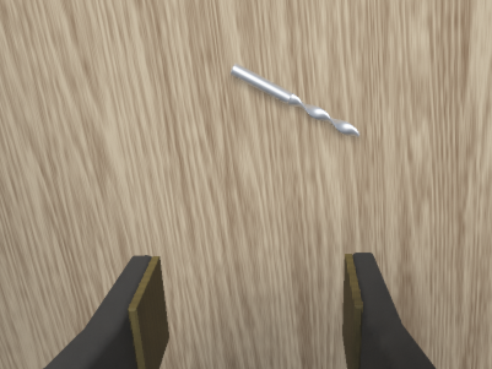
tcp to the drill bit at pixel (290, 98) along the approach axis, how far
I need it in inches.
About 4.7 inches, forward only.
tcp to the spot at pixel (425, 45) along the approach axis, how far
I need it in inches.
About 4.9 inches, forward only.
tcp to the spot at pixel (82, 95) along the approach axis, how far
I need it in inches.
About 5.0 inches, forward only.
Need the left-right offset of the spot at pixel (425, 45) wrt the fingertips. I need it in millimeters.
Best guess: 67 millimeters to the right.
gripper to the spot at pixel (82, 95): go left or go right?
Left, no doubt.
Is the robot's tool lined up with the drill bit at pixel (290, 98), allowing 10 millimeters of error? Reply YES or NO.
NO
